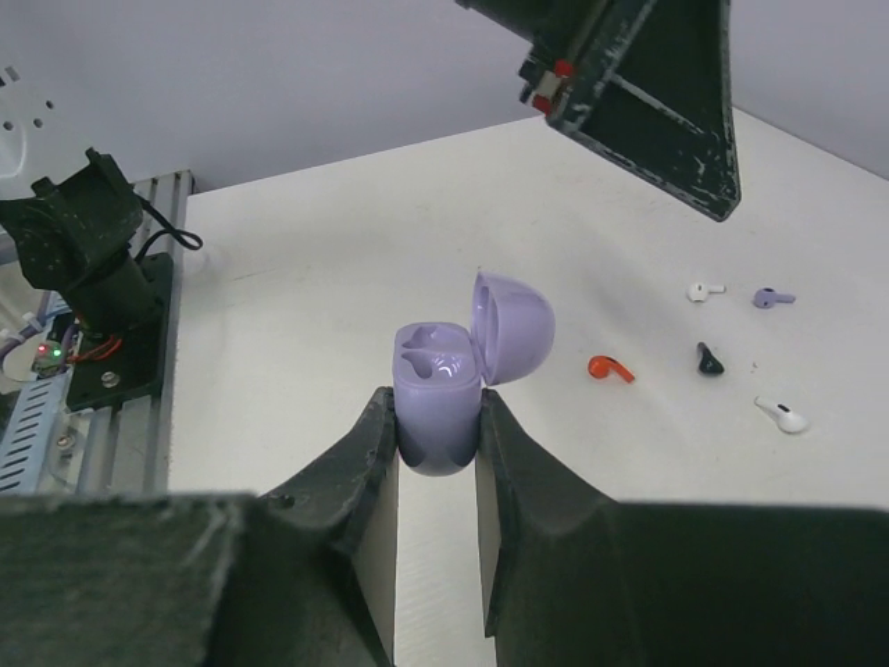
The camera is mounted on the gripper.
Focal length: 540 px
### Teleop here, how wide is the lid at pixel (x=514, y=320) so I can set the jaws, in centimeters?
1.9

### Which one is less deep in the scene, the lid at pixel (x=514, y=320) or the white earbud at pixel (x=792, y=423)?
lid

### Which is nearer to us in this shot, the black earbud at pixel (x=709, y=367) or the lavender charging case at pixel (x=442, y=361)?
lavender charging case

